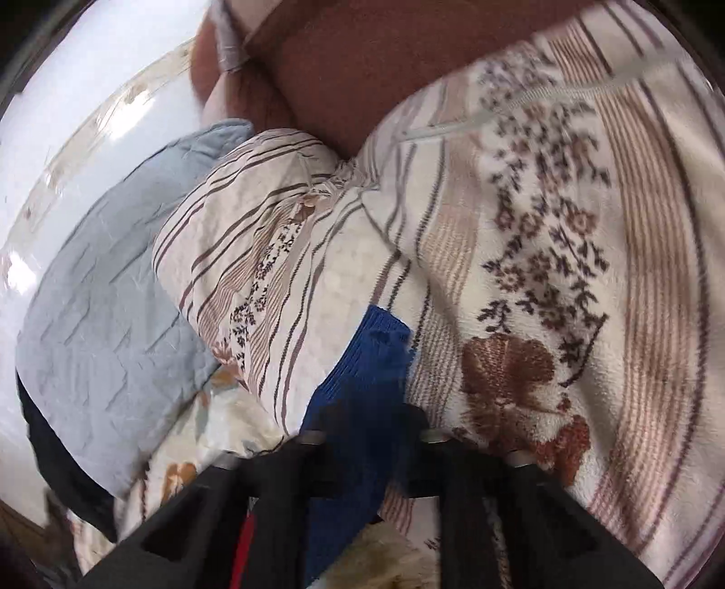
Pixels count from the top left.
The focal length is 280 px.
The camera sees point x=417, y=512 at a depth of 10 cm.
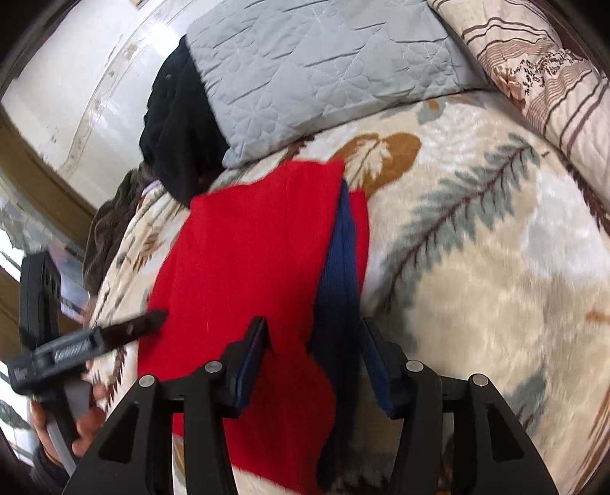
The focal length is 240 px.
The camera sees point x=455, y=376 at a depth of 10 cm.
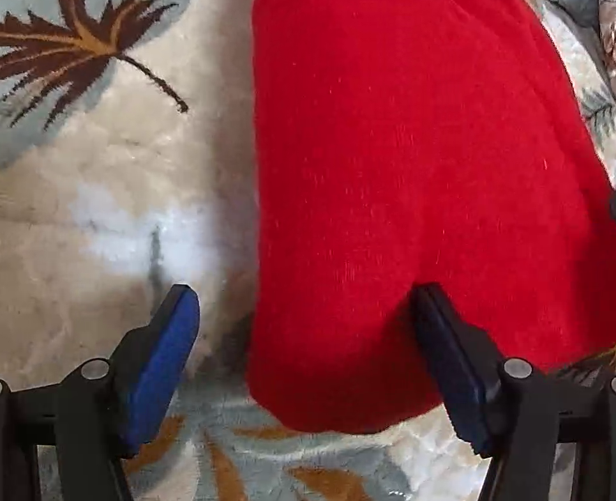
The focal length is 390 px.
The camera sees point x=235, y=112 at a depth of 16 cm.
